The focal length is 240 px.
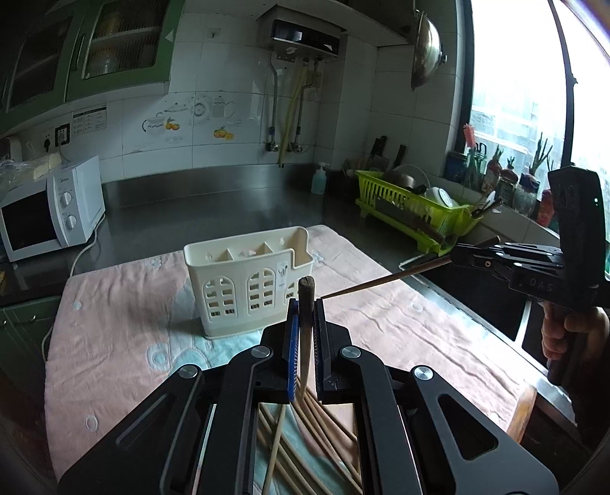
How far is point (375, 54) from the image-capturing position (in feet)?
3.082

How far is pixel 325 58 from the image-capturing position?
0.865 m

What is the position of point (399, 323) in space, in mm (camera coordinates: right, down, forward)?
(179, 149, 415)

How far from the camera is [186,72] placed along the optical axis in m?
0.693

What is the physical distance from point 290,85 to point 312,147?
368 millimetres

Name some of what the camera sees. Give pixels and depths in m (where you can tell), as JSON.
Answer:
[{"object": "pink towel", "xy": [114, 342]}, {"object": "chopstick", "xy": [305, 331]}, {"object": "cream utensil caddy", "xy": [248, 289], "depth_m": 0.323}]

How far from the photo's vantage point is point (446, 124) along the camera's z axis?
801 mm

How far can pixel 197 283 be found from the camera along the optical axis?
0.921 ft

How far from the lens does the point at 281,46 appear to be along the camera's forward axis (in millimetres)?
743

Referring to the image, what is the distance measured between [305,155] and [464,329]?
1.117 m

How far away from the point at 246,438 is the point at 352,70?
132.3 cm

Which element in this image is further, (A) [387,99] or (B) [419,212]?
(A) [387,99]

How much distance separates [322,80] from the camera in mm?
1029

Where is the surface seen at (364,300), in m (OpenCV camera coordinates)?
(0.117, 0.111, 0.466)

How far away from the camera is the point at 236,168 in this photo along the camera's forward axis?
3.419 feet

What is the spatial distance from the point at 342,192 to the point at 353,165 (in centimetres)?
19.1

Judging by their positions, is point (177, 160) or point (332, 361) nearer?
point (332, 361)

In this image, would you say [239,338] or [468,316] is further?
[468,316]
